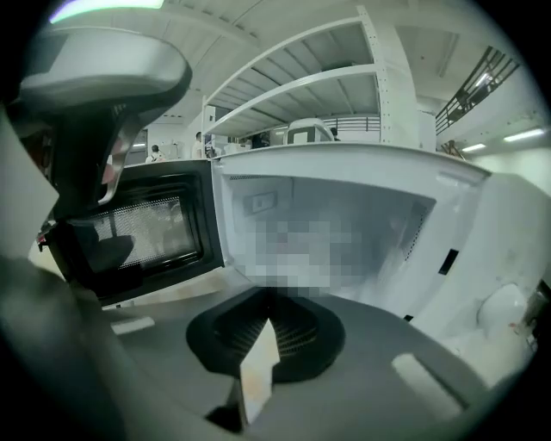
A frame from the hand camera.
Need the closer of the surface at <180, 214> and the surface at <279, 188> to the camera. Reply in plain English.
Between the surface at <279, 188> and the surface at <180, 214>, the nearer to the camera turns out to be the surface at <180, 214>.
i need the depth for the surface at <267, 253>
Reply in plain English.
The surface at <267, 253> sits 30.0 cm from the camera.
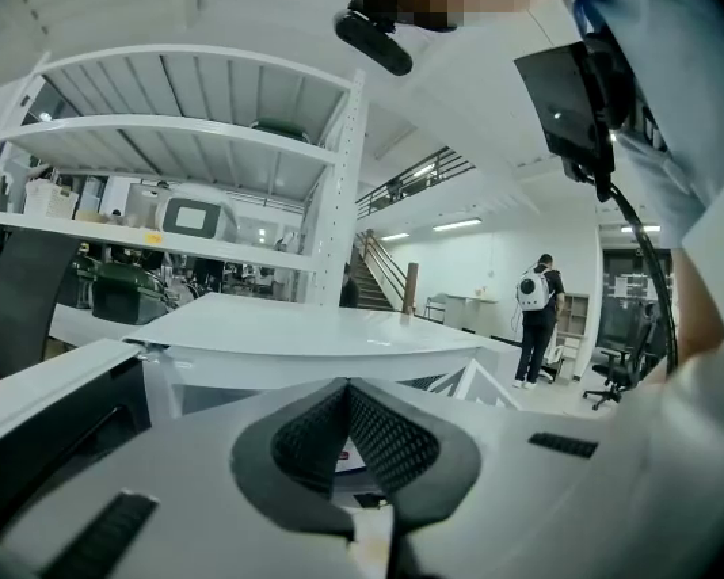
Need the closer of the surface at <331, 105> and the surface at <472, 201> to the camera. Reply in plain English.
Between the surface at <472, 201> and the surface at <331, 105>, the nearer to the camera turns out to be the surface at <331, 105>.
i need the depth for the surface at <175, 380>
Reply in plain English.
The surface at <175, 380> sits 10.1 cm from the camera.
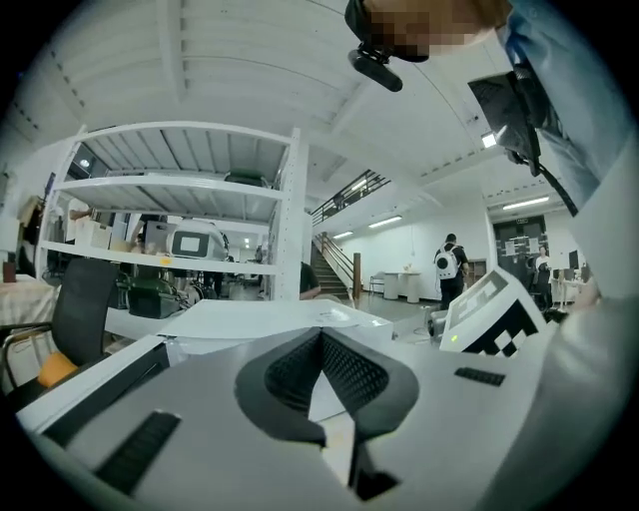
Need the closer of the surface at <385, 203> and the surface at <262, 135> to the camera. Reply in plain English.
Between the surface at <262, 135> and the surface at <385, 203>, the nearer to the camera turns out to be the surface at <262, 135>.
i need the depth for the surface at <375, 276>
Reply in plain English.
The surface at <375, 276> sits 436.4 cm from the camera.
